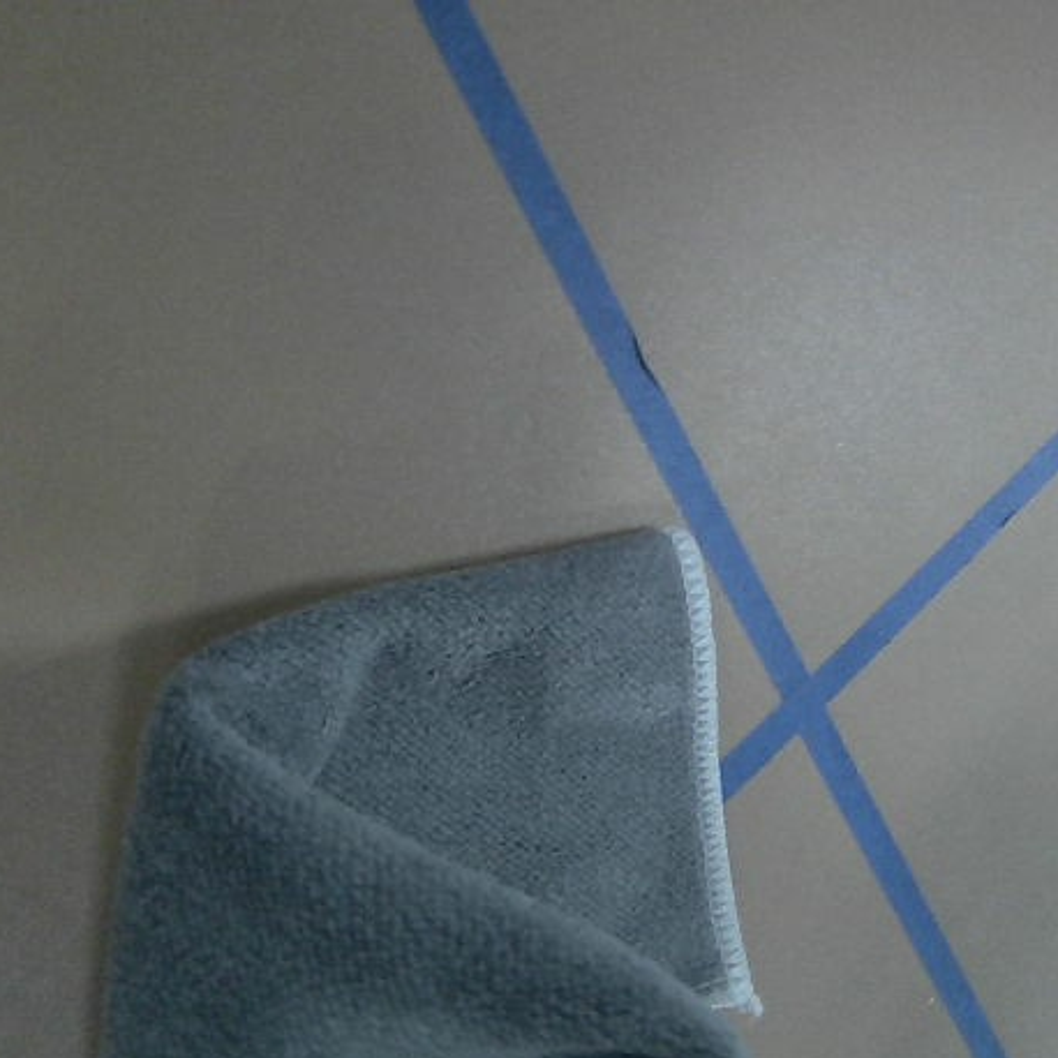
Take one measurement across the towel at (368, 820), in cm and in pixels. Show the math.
Actual span ≈ 12.7 cm
Edge pixels: (132, 820), (721, 820)
Span in the image = 721 - 132 = 589 px
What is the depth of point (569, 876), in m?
0.233
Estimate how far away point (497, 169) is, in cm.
21.5
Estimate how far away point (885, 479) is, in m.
0.278
